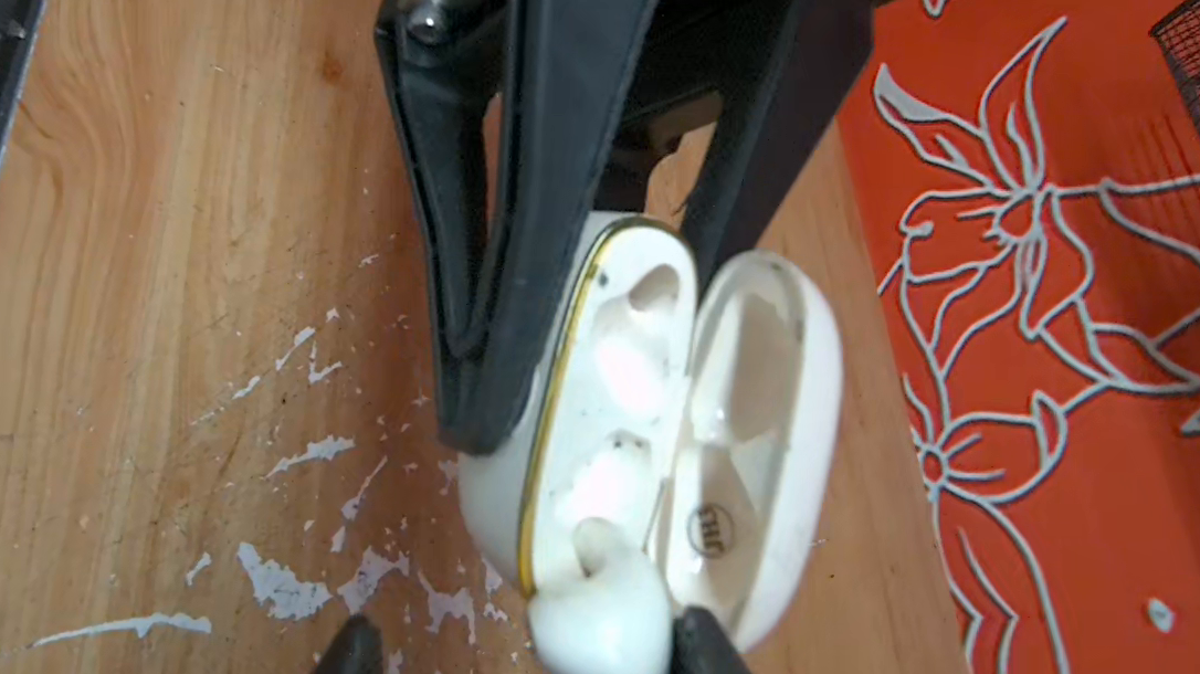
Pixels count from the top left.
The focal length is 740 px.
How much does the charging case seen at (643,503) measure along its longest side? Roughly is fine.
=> 6 cm.
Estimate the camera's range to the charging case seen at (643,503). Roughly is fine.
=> 10 cm.
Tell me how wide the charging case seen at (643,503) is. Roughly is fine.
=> 4 cm.
